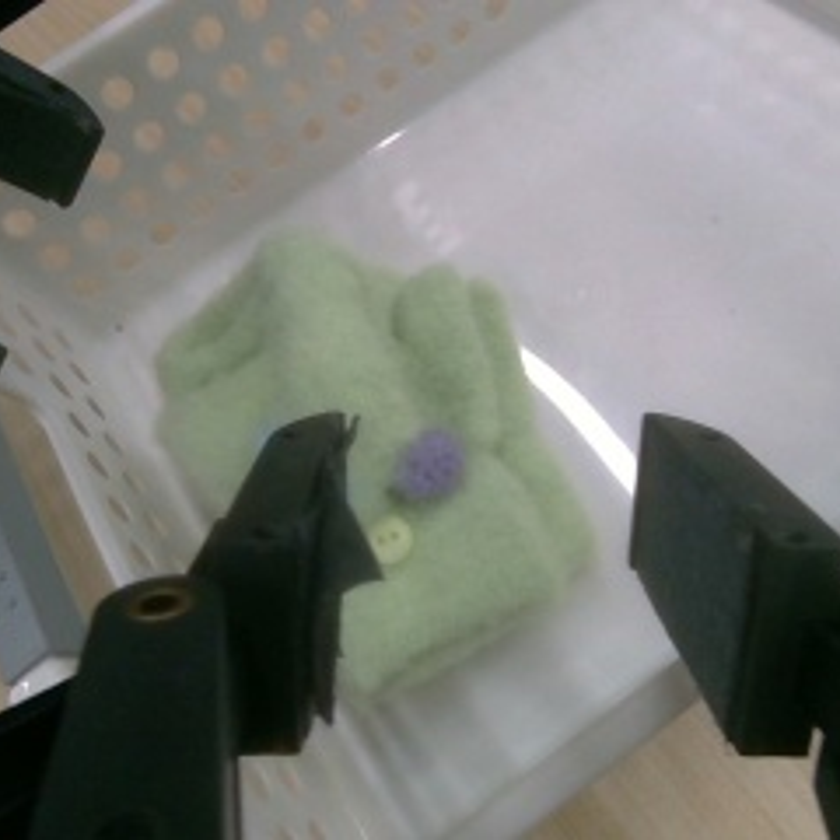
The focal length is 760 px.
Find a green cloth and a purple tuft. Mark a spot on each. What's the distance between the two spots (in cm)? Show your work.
Green cloth: pixel (327, 334), depth ≈ 17.0 cm
Purple tuft: pixel (432, 463), depth ≈ 16.8 cm
Difference across the image ≈ 3.7 cm
Depth difference = 17.0 − 16.8 = 0.2 cm
Straight-line distance = √(difference across the image² + depth difference²) = √(3.7² + 0.2²) = 3.7 cm
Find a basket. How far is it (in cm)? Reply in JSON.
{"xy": [803, 208], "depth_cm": 22.4}
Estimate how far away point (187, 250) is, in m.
0.258
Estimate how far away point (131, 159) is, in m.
0.224
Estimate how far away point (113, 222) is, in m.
0.236
